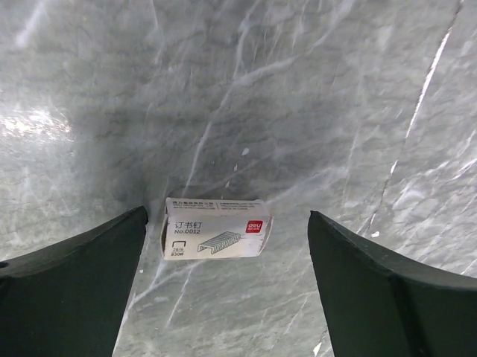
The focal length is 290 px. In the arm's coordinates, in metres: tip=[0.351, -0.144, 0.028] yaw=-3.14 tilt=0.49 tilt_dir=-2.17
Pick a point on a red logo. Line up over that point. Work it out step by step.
Red logo: pixel (254, 226)
Where the gripper would land: (225, 214)
Error right in the picture ≈ 0.016 m
Error up in the picture ≈ -0.010 m
Picture right, in the arm's axes = (cos(yaw), sin(yaw)) = (cos(-3.14), sin(-3.14)) = (-1.000, -0.002)
Picture up, in the arm's axes = (-sin(yaw), cos(yaw)) = (0.002, -1.000)
Move = error right × picture right + error up × picture up = 0.016 × (-1.000, -0.002) + (-0.010) × (0.002, -1.000) = (-0.016, 0.010) m
Target = tip + move = (0.351, -0.144) + (-0.016, 0.010) = (0.335, -0.134) m
Distance to move = √((-0.016)² + 0.010²) = 0.019 m
Already lined up (within 0.02 m)? 0.019 < 0.02, so yes
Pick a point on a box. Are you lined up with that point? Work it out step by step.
Box: pixel (201, 228)
Where the gripper would land: (225, 214)
Error right in the picture ≈ -0.013 m
Error up in the picture ≈ -0.005 m
Picture right, in the arm's axes = (cos(yaw), sin(yaw)) = (cos(-3.14), sin(-3.14)) = (-1.000, -0.002)
Picture up, in the arm's axes = (-sin(yaw), cos(yaw)) = (0.002, -1.000)
Move = error right × picture right + error up × picture up = -0.013 × (-1.000, -0.002) + (-0.005) × (0.002, -1.000) = (0.013, 0.005) m
Target = tip + move = (0.351, -0.144) + (0.013, 0.005) = (0.364, -0.139) m
Distance to move = √(0.013² + 0.005²) = 0.014 m
Lined up (within 0.02 m)? 0.014 < 0.02, so yes
